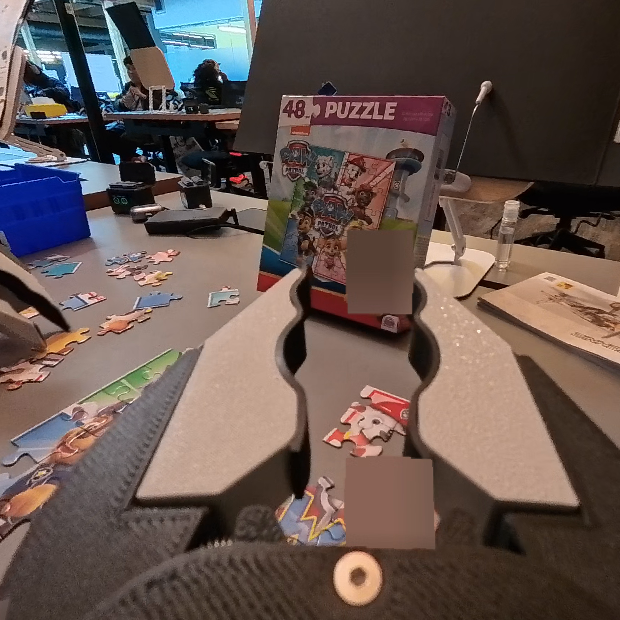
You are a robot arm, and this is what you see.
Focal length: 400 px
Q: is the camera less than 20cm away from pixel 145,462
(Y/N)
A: Y
